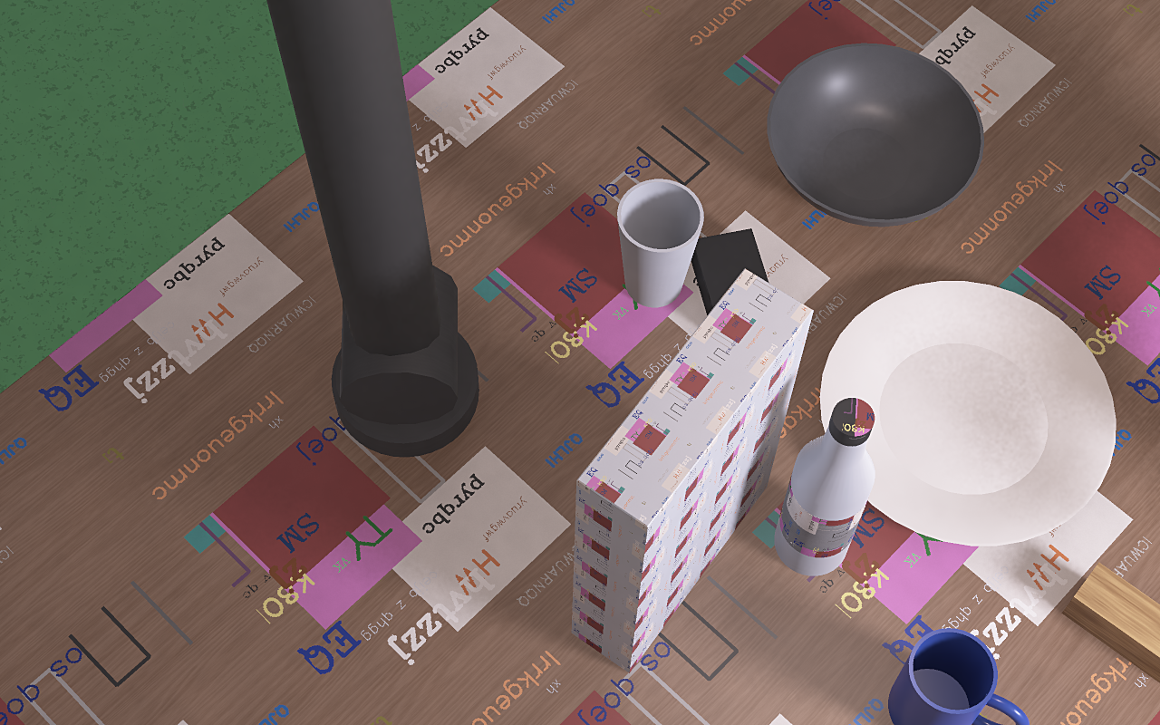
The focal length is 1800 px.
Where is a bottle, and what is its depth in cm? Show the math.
Location: (827, 492)
Edge pixels: (793, 472), (866, 500)
Span in the image = sqrt((866 - 793)^2 + (500 - 472)^2) = 78 px
True span ≈ 5.8 cm
Depth = focal length * true span / span in the image = 1800 * 5.8 / 78 = 133.8 cm
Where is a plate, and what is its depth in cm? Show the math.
Location: (974, 411)
Edge pixels: (894, 291), (1047, 532)
Span in the image = sqrt((1047 - 894)^2 + (532 - 291)^2) = 285 px
True span ≈ 24.5 cm
Depth = focal length * true span / span in the image = 1800 * 24.5 / 285 = 154.7 cm
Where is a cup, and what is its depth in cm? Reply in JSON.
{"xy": [658, 227], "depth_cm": 154.6}
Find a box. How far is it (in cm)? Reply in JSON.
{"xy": [683, 468], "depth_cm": 116.7}
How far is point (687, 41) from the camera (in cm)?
170.0
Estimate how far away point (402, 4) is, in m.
2.721
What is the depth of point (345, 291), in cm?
132.3
